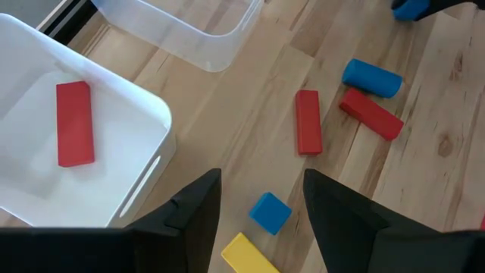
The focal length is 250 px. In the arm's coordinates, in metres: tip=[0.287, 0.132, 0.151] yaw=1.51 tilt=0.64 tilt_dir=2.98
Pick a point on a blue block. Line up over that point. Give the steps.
Blue block: pixel (270, 212)
Where the gripper would land: (242, 199)
Gap right in the image ≈ 0.025 m
Gap up in the image ≈ -0.014 m
Image right, in the arm's axes = (cos(yaw), sin(yaw)) = (cos(1.51), sin(1.51)) = (0.061, 0.998)
Image up, in the arm's axes = (-sin(yaw), cos(yaw)) = (-0.998, 0.061)
Move = gap right × image right + gap up × image up = 0.025 × (0.061, 0.998) + (-0.014) × (-0.998, 0.061) = (0.015, 0.024) m
New position = tip + move = (0.287, 0.132) + (0.015, 0.024) = (0.302, 0.156) m
Distance to move = √(0.015² + 0.024²) = 0.028 m
Lined up to begin with (within 0.02 m)? 0.028 ≥ 0.02, so no
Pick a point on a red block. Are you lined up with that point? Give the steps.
Red block: pixel (358, 105)
Where the gripper would land: (242, 199)
Gap right in the image ≈ 0.139 m
Gap up in the image ≈ 0.112 m
Image right, in the arm's axes = (cos(yaw), sin(yaw)) = (cos(1.51), sin(1.51)) = (0.061, 0.998)
Image up, in the arm's axes = (-sin(yaw), cos(yaw)) = (-0.998, 0.061)
Move = gap right × image right + gap up × image up = 0.139 × (0.061, 0.998) + 0.112 × (-0.998, 0.061) = (-0.103, 0.146) m
New position = tip + move = (0.287, 0.132) + (-0.103, 0.146) = (0.184, 0.278) m
Distance to move = √((-0.103)² + 0.146²) = 0.179 m
Lined up (within 0.02 m)? 0.179 ≥ 0.02, so no
